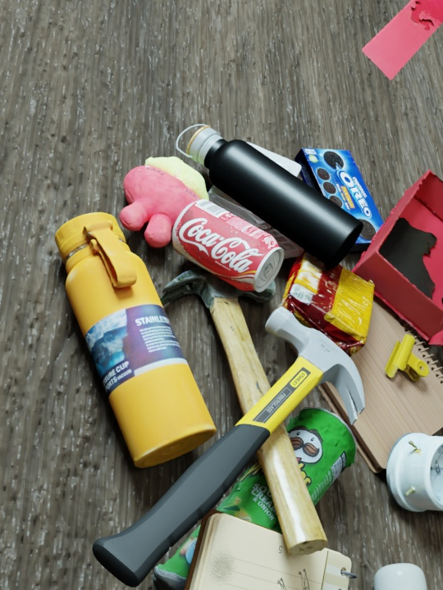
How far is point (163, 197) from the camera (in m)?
0.784
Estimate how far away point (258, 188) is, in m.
0.807
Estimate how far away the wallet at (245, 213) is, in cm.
90.4
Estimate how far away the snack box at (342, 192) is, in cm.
97.5
